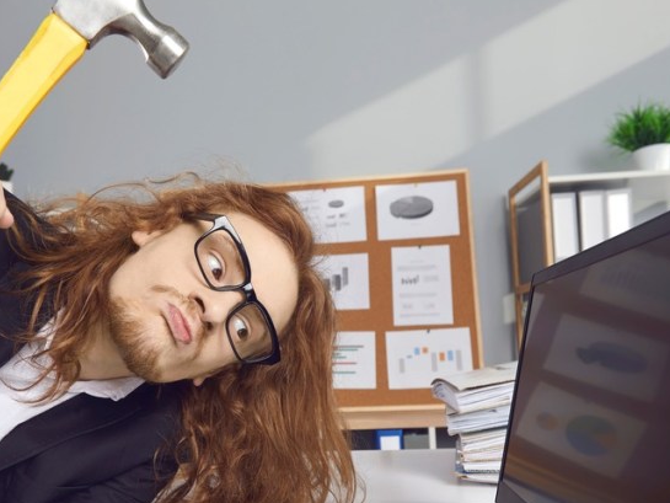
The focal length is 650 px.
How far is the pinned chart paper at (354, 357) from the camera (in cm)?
244.5
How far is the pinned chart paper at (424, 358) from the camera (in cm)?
241.2
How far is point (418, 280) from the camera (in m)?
2.449
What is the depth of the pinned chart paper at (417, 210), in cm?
246.7
